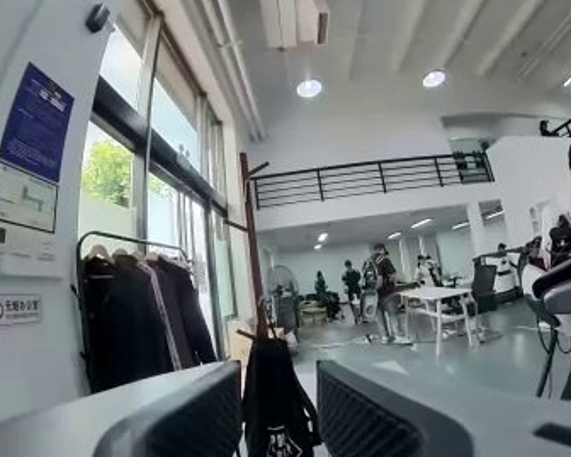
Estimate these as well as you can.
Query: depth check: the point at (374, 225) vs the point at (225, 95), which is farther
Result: The point at (374, 225)
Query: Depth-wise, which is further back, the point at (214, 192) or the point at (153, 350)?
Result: The point at (214, 192)
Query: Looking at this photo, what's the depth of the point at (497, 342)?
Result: 2.49 m
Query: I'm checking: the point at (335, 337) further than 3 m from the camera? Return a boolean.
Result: True
